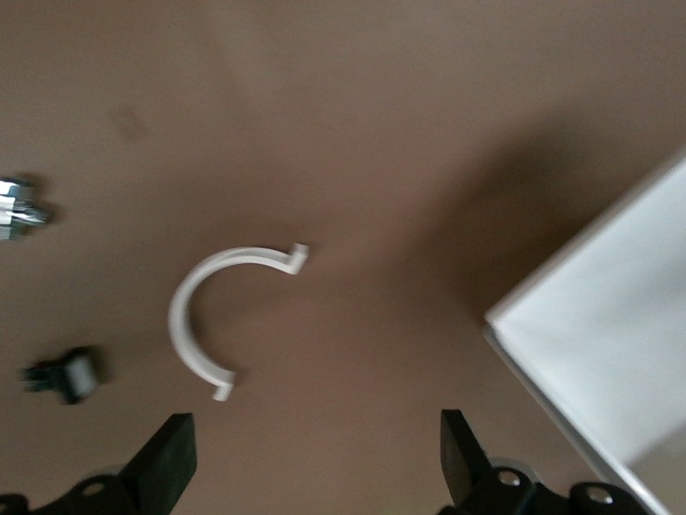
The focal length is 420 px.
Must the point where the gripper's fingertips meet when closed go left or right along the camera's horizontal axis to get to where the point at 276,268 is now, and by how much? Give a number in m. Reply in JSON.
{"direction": "left", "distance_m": 0.064}

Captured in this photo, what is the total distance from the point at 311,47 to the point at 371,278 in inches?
9.23

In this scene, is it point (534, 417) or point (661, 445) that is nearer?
point (661, 445)

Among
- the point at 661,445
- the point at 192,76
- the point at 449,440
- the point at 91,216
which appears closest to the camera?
the point at 449,440

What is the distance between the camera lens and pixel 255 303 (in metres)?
0.45

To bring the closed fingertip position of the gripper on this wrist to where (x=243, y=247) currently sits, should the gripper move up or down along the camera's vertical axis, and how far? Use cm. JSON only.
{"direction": "up", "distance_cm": 7.7}

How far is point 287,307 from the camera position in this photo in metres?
0.46

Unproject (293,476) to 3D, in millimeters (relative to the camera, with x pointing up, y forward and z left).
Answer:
(-279, 537, 69)

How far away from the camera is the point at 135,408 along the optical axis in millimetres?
472

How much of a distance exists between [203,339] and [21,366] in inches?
7.47

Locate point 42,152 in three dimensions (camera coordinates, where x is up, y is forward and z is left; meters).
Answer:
(0.098, 0.371, 0.274)

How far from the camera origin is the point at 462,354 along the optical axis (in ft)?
1.66

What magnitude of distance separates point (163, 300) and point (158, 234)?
0.07m

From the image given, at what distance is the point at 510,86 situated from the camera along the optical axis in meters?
0.41

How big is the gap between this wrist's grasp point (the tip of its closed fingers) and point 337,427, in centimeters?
38.3

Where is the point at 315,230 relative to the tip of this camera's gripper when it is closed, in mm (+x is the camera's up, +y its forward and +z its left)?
(95, 265, 21)

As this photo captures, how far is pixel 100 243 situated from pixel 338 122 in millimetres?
260

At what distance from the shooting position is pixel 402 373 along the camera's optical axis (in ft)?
1.65

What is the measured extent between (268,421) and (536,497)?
0.45m

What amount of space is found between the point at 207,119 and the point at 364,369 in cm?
32.0

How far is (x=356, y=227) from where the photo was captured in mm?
434

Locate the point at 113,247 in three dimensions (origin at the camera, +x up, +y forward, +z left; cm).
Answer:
(1.5, 40.8, 23.0)

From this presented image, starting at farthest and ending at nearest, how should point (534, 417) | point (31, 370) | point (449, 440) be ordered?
point (534, 417)
point (31, 370)
point (449, 440)

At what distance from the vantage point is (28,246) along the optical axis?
39.7 centimetres

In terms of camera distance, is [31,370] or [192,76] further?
[31,370]

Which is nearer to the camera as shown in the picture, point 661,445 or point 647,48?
point 661,445

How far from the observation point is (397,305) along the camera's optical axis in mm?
471
